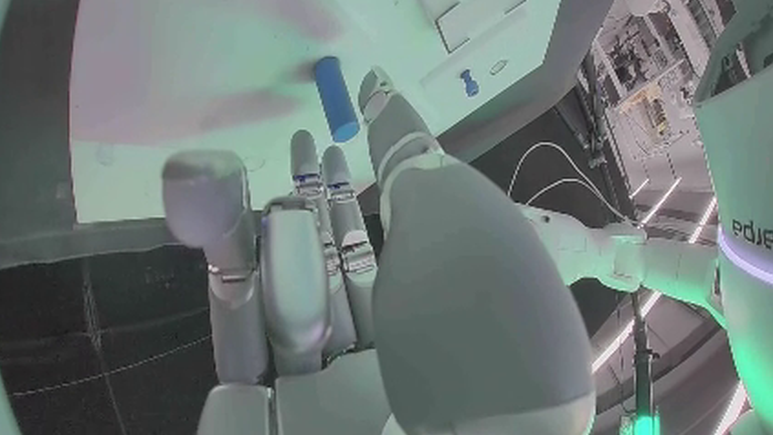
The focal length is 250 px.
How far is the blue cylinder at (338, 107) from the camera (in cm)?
12.2
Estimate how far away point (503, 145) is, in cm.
73.0
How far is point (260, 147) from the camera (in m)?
0.173
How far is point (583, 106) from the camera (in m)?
0.664
